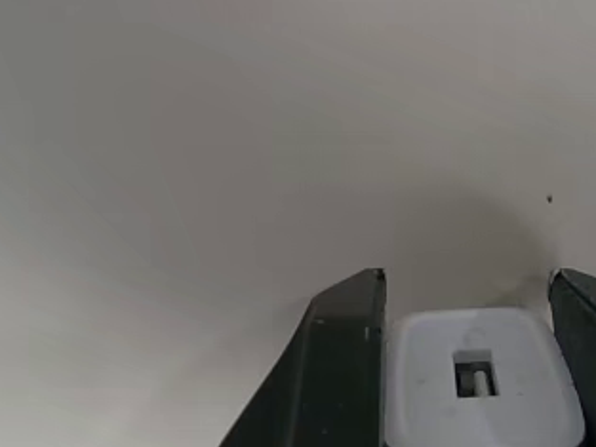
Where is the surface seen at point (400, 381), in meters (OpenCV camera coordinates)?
(0.012, 0.018, 0.084)

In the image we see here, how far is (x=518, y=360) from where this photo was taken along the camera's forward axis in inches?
3.36

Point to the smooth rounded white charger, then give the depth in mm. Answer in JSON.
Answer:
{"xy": [482, 417], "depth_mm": 77}

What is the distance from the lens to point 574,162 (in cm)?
10.1

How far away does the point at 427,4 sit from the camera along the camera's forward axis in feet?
0.321

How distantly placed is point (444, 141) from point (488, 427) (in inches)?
1.68

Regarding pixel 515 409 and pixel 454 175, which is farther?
pixel 454 175

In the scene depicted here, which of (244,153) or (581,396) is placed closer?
(581,396)

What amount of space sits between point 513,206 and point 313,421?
0.051m

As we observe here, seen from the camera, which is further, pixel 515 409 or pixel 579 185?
pixel 579 185

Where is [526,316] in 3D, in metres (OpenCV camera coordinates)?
(0.029, 0.012, 0.093)

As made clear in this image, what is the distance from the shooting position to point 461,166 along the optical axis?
0.103m

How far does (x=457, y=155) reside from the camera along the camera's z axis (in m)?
0.103

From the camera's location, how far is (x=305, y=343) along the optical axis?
78mm

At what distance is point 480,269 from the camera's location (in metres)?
0.108

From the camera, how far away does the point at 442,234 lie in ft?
0.351

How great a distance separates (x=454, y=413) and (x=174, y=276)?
0.053m

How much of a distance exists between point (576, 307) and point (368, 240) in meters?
0.034
